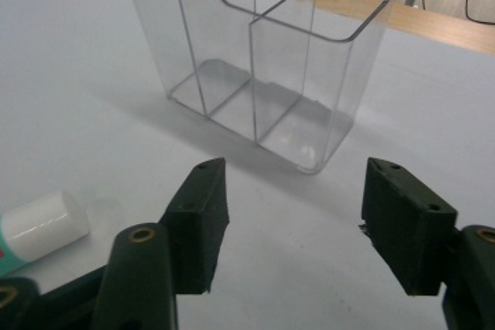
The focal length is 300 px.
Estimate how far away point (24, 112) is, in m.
0.210
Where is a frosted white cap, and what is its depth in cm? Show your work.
Pixel: (41, 226)
Edges: (33, 203), (56, 248)
Apparent size = sqrt((56 - 33)^2 + (248 - 203)^2) = 51 px
Actual size ≈ 2.4 cm
Distance = focal length * actual size / apparent size = 300 * 2.4 / 51 = 14.1 cm
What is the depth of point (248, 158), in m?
0.186
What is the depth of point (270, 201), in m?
0.167
